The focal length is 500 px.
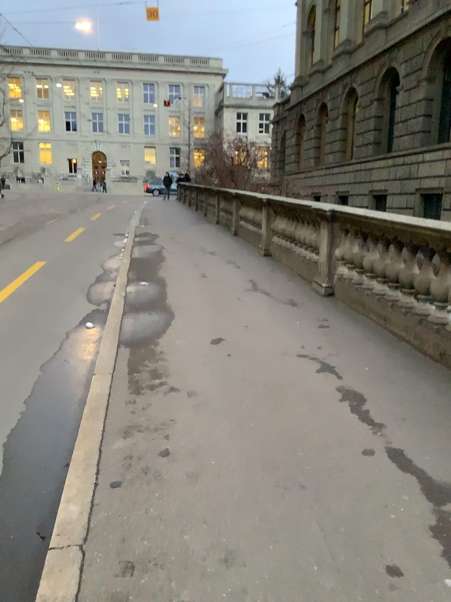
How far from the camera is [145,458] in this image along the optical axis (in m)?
2.68

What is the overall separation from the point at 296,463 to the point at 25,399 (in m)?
2.04

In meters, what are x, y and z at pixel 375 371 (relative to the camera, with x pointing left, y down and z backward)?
(-1.15, 0.58, -3.77)

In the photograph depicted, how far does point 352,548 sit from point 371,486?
443 mm

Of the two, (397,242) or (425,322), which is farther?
(397,242)

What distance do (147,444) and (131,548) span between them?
31.8 inches

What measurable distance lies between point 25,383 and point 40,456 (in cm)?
112

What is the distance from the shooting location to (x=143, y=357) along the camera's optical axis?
13.6ft

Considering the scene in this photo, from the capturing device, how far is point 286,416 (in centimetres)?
315

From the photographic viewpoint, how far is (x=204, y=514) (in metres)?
2.24

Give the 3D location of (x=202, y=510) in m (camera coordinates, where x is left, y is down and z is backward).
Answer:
(0.10, 0.99, -2.27)

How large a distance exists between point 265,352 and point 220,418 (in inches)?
46.9

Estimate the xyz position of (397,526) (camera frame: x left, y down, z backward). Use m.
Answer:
(-0.75, 1.01, -2.16)

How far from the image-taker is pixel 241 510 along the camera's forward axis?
2.27 meters

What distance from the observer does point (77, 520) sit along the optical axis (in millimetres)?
2225

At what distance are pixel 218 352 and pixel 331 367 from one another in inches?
37.6

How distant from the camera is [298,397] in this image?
340cm

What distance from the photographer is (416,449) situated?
2717mm

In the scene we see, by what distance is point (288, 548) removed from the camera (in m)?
2.04
